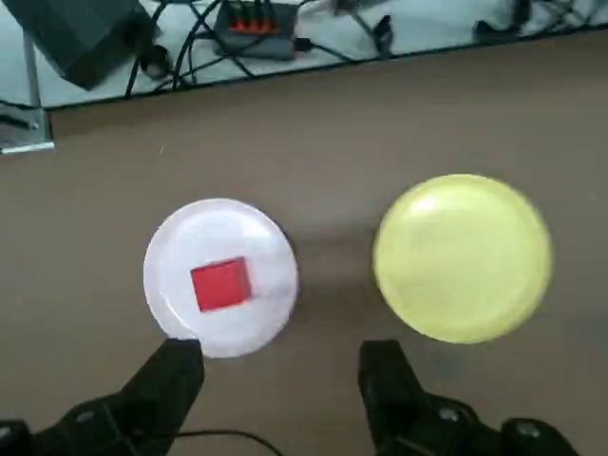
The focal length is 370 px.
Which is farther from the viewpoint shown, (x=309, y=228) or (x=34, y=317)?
(x=34, y=317)

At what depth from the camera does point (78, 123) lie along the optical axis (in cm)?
44.6

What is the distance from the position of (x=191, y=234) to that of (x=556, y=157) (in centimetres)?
41.7

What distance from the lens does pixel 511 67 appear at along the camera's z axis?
399mm

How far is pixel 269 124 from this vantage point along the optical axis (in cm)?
42.5

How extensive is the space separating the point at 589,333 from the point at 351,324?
0.260 meters

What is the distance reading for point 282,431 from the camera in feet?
1.418

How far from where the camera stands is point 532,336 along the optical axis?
40.4 centimetres

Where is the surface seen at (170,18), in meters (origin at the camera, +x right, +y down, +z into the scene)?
(-0.164, -0.256, 0.437)

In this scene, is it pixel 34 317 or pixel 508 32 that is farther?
pixel 34 317

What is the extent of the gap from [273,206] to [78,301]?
0.889 ft

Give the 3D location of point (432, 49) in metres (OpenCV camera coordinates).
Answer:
(0.142, -0.205, 0.411)

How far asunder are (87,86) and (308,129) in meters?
0.274

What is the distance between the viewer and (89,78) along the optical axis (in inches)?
17.10

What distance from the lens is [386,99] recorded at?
412 millimetres

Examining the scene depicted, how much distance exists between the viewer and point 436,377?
1.359 ft

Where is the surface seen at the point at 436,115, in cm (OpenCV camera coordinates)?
(14.4, -13.0, 40.8)

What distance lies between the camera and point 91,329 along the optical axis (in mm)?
450

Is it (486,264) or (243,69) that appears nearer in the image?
(486,264)

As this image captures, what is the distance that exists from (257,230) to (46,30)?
327 millimetres

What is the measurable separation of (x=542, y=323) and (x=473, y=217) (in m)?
0.141
